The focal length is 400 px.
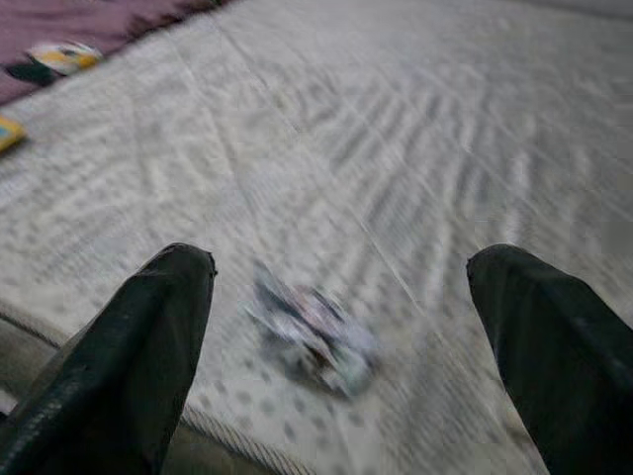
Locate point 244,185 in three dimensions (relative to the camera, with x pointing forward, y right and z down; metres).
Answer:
(0.426, -0.074, -0.051)

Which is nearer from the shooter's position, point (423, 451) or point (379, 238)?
point (423, 451)

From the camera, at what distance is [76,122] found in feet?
1.644

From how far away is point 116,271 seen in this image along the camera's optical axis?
33.2 cm

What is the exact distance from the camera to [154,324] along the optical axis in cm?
6.5

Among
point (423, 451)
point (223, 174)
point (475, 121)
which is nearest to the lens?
point (423, 451)

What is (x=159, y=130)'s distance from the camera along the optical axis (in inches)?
19.65

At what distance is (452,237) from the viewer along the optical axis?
0.389 meters

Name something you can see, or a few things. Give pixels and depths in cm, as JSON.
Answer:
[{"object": "small crumpled wrapper", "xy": [312, 332], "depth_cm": 27.2}]

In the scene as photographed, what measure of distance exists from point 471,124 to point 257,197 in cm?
34.2

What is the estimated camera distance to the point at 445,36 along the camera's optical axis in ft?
2.795

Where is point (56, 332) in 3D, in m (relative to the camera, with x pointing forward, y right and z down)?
(0.291, -0.186, 0.071)

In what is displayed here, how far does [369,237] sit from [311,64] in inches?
16.72

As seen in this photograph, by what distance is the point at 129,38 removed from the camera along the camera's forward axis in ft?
2.238

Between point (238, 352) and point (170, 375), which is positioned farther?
point (238, 352)

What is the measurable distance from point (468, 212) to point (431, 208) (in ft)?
0.128

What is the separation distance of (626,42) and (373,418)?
3.583ft

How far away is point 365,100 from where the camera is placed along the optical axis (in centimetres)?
59.5
